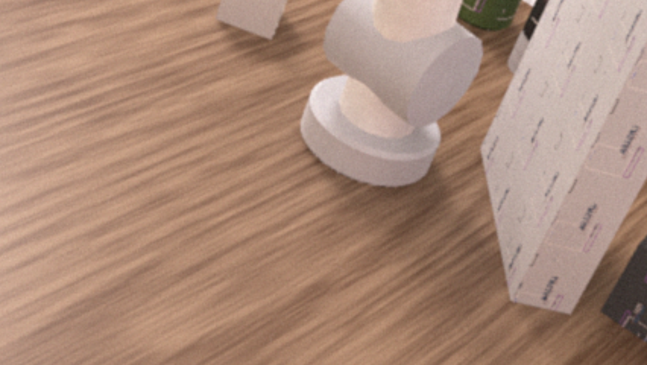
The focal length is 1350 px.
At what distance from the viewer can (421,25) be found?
1035 millimetres

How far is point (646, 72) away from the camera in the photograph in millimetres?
917

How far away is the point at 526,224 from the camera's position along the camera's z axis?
1.047 m

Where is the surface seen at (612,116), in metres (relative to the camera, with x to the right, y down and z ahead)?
(0.204, -0.046, 0.939)

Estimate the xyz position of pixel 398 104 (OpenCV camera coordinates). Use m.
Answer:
(0.059, -0.062, 1.057)

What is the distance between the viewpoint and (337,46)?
108.2 cm

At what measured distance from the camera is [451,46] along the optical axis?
104.0 centimetres

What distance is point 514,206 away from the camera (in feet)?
3.554

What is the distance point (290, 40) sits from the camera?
4.103 feet

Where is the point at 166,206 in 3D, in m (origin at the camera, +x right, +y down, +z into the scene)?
(-0.116, 0.017, 1.005)

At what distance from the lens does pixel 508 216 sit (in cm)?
109.2

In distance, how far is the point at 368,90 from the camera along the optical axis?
42.72 inches
